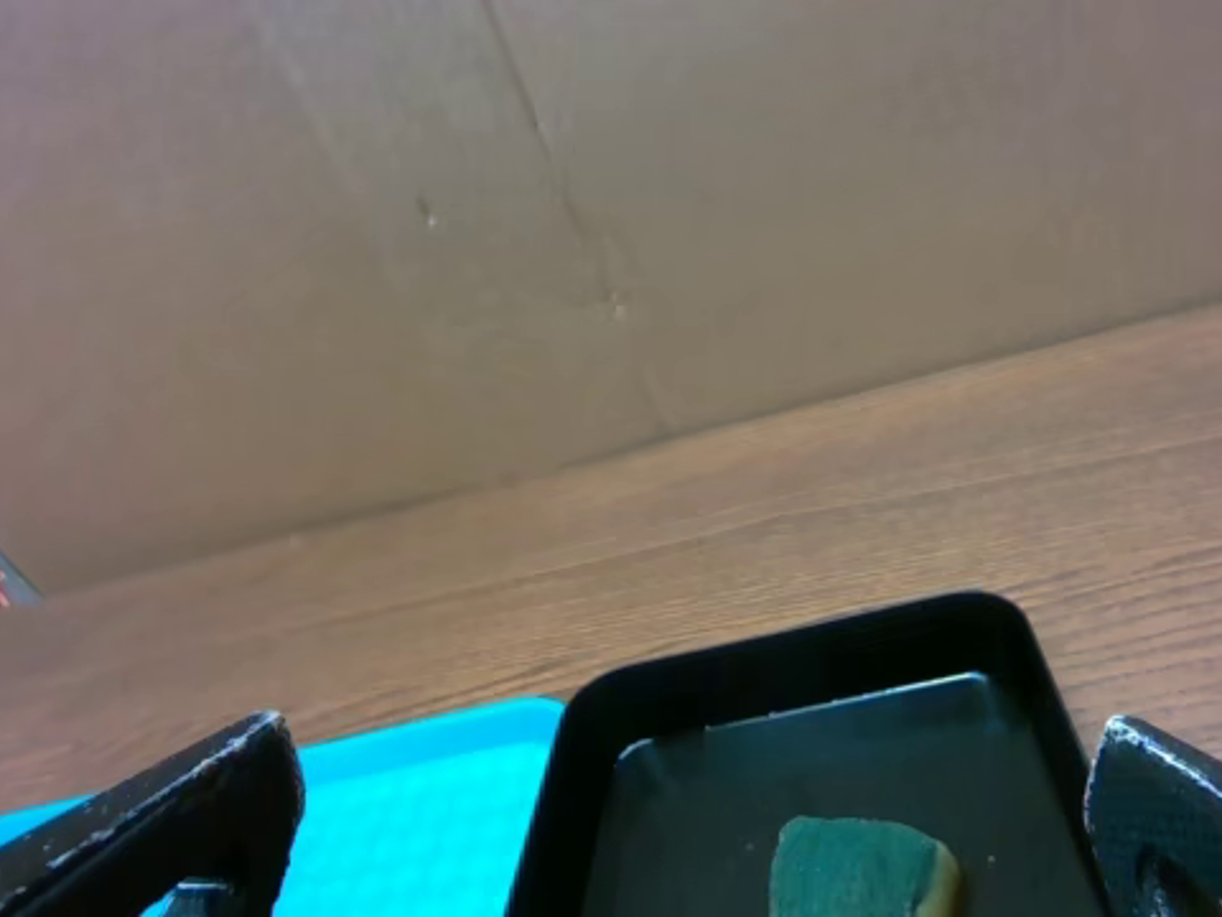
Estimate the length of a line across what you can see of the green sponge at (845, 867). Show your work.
Actual size ≈ 5.5 cm
Endpoints: (772, 867), (958, 867)
Size in the image = 958 − 772 = 186 px
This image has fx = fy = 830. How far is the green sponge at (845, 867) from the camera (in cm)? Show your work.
Depth = focal length × actual size / size in the image = 830 × 5.5 / 186 = 24.5 cm
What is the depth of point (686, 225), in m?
0.580
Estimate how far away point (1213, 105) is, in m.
0.503
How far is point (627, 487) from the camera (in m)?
0.619
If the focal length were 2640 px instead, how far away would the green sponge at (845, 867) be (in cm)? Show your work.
Depth = focal length × actual size / size in the image = 2640 × 5.5 / 186 = 78.1 cm
